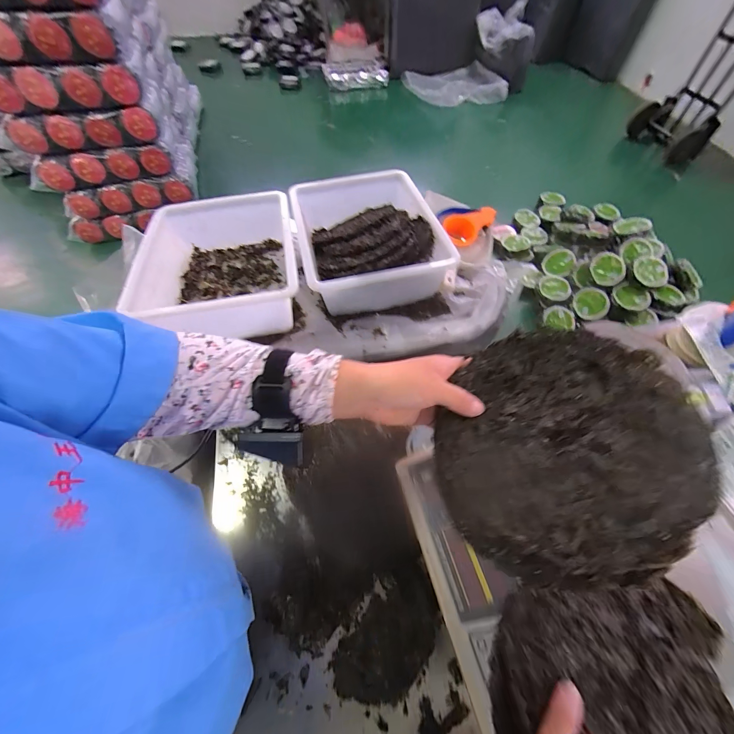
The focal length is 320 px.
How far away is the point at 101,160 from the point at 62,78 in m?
0.360

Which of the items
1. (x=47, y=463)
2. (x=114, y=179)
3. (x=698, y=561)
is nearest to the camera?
(x=47, y=463)

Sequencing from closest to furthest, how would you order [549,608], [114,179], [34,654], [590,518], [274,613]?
[34,654], [590,518], [549,608], [274,613], [114,179]

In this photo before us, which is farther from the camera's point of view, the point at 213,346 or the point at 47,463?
the point at 213,346

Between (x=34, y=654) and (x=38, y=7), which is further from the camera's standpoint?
(x=38, y=7)

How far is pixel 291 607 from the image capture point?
0.541 metres

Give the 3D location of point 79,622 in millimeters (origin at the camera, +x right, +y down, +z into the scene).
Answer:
(-153, 137, 169)

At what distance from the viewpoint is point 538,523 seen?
240 millimetres

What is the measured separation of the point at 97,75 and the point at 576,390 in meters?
2.410

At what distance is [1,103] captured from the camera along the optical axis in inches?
59.45

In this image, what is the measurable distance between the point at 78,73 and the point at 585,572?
253.2 cm

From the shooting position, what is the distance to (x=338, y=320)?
635 mm

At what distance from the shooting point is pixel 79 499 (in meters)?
0.190

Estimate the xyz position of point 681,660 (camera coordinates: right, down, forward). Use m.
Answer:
(0.266, 0.248, 0.267)

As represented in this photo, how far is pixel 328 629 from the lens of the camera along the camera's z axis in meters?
0.525

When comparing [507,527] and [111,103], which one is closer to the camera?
[507,527]

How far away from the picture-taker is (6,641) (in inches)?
5.84

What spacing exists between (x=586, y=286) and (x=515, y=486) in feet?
6.193

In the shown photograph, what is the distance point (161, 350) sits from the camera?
0.273m

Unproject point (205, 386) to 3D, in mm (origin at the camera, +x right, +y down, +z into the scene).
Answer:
(-143, 17, 281)

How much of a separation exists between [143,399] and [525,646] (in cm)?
37.9

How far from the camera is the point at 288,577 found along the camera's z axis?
561 millimetres

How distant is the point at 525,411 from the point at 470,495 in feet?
0.297
